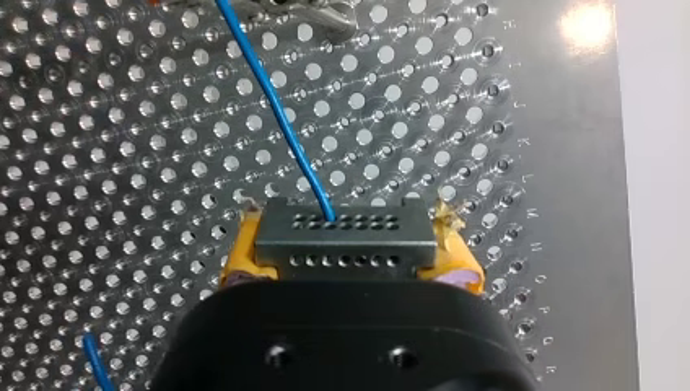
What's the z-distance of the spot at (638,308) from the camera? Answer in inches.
11.3in from the camera.

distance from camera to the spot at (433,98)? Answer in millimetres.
The depth is 263mm.

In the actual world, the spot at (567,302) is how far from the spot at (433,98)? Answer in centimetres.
It's about 14.2cm.

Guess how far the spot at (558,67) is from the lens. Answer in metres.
The depth is 0.251m.

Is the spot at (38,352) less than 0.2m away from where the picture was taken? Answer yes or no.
no

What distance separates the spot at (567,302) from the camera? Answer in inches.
Around 11.2in.

